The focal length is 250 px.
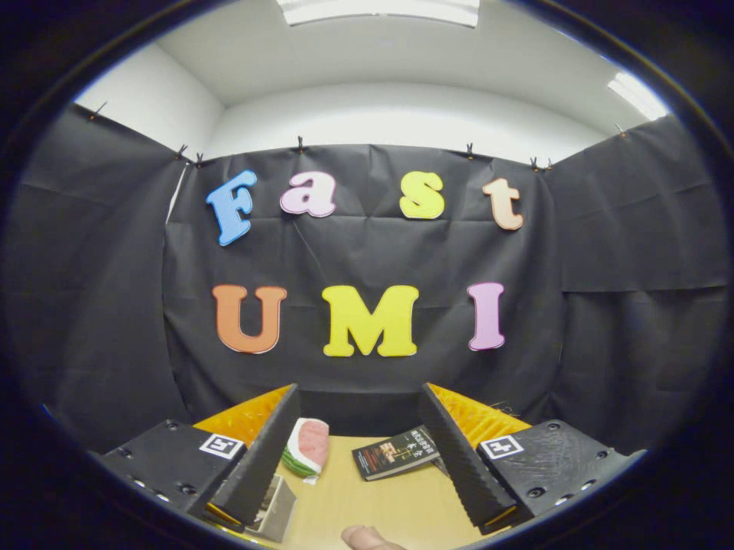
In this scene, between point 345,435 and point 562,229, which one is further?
point 562,229

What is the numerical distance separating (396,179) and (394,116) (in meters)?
0.565

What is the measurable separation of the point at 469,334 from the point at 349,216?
699mm

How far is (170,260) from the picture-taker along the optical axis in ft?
2.766

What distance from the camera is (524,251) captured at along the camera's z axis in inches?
35.58

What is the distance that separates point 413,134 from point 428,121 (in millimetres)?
180

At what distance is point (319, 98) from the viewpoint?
1137mm

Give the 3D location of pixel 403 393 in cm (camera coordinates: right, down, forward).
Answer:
(13.6, 51.5, 82.4)

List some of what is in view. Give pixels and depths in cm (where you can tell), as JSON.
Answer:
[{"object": "person", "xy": [370, 538]}, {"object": "watermelon-slice toy", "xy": [307, 446], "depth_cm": 51.7}, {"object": "dark book", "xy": [397, 452], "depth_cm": 53.9}]

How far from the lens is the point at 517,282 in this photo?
0.888m

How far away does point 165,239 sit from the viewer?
0.846 meters

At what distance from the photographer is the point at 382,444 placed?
0.597 meters

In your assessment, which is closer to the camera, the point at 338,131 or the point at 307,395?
the point at 307,395

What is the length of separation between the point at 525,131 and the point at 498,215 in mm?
969

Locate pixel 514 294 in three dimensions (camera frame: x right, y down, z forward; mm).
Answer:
(610, 90, 885)

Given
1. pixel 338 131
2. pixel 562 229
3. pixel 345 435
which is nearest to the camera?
pixel 345 435

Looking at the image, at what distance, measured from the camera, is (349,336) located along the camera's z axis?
0.865 metres

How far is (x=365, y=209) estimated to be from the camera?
37.08 inches
